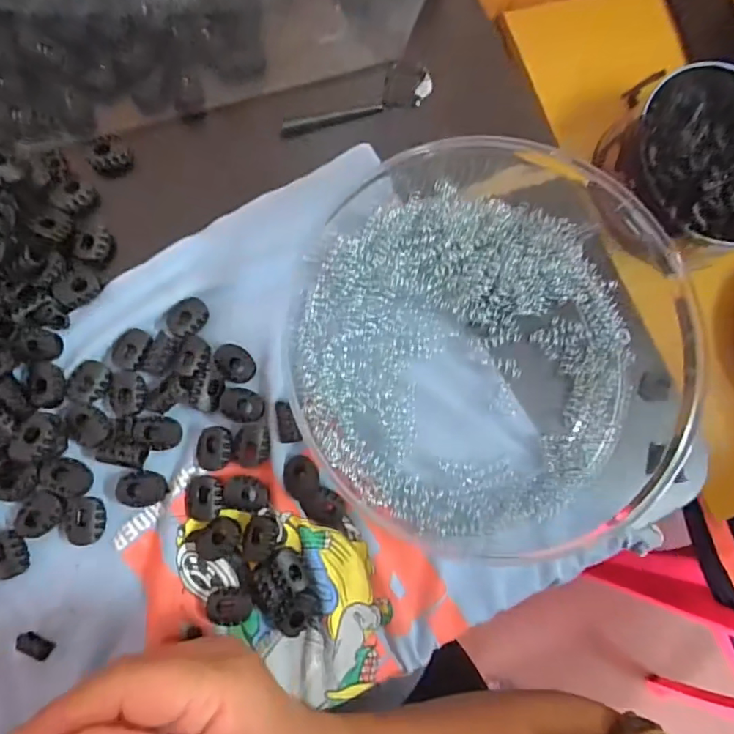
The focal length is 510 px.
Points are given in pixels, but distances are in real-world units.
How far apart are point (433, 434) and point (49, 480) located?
187 mm

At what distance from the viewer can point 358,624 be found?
254 mm

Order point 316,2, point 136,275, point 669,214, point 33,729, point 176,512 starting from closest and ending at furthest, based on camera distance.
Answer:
point 33,729 → point 176,512 → point 136,275 → point 316,2 → point 669,214

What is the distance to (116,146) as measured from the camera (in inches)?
10.86

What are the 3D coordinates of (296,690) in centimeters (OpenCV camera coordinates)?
(-3.4, 15.7, 24.5)

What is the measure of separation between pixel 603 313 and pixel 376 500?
16.4 cm

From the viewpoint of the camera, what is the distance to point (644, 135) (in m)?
0.518

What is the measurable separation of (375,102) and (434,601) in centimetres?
28.8

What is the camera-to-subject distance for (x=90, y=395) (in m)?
0.251

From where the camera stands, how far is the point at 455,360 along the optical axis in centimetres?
27.5

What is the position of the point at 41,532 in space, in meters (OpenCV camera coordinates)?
(-0.152, 0.078, 0.238)

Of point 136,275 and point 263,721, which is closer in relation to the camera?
point 263,721

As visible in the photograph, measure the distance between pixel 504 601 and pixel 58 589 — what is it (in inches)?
8.63

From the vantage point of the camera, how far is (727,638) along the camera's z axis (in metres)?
0.689

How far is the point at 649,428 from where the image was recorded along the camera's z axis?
0.292 meters

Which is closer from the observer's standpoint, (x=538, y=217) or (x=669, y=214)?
(x=538, y=217)

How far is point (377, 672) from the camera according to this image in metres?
0.252

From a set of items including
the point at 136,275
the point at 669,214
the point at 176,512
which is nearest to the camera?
the point at 176,512

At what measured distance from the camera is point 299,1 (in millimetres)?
318

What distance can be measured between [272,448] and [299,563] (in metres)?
0.058

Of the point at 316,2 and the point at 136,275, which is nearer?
the point at 136,275

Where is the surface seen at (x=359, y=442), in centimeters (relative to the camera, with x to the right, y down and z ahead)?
(-0.4, 3.9, 26.0)

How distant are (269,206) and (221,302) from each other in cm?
6.0
